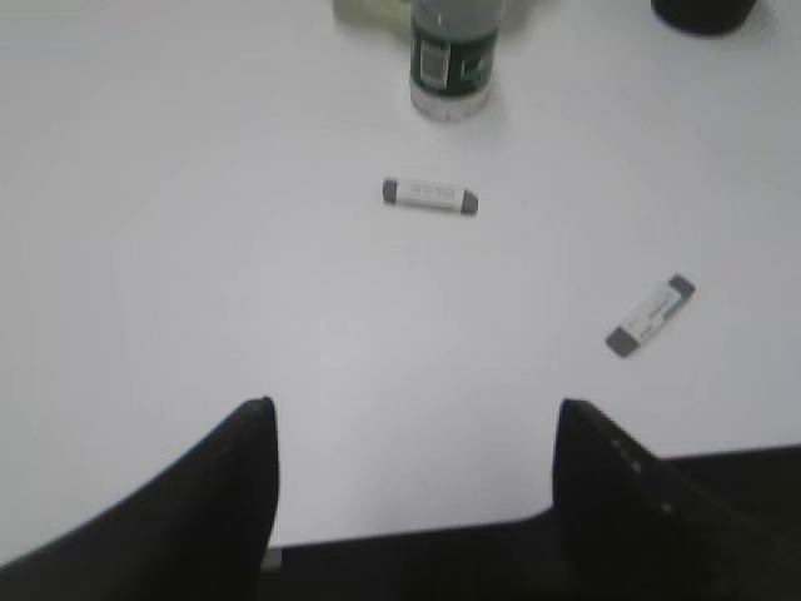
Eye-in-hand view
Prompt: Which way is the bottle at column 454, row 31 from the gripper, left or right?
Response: right

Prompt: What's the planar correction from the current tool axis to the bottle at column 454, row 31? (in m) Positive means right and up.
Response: [0.029, 0.080]

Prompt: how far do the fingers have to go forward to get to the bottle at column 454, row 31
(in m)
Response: 0.313

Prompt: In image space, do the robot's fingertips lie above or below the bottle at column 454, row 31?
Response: below

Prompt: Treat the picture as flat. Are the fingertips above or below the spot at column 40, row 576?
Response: above

